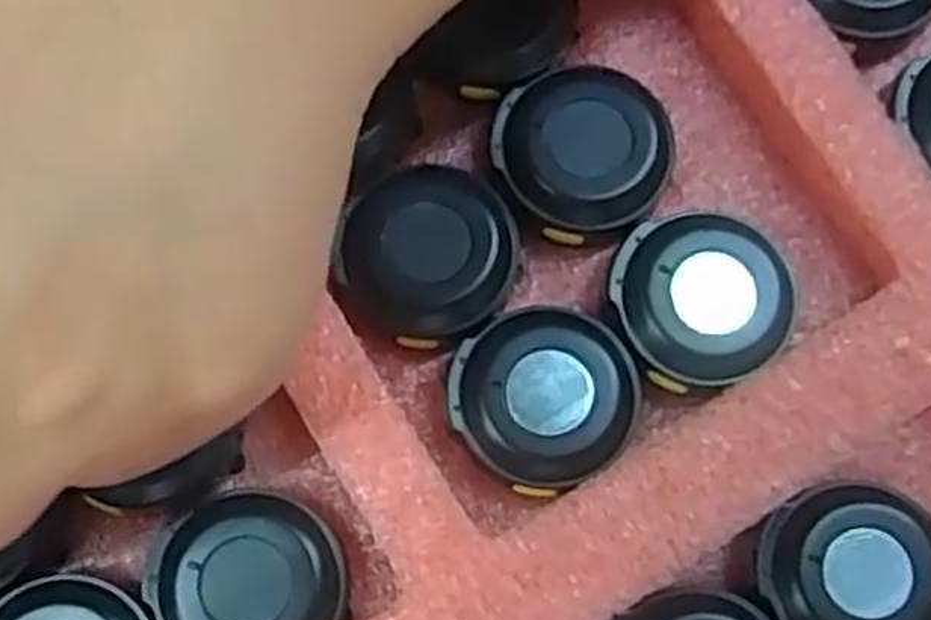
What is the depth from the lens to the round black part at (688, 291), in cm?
17.7
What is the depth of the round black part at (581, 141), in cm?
18.2
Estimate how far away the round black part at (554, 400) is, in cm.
17.4
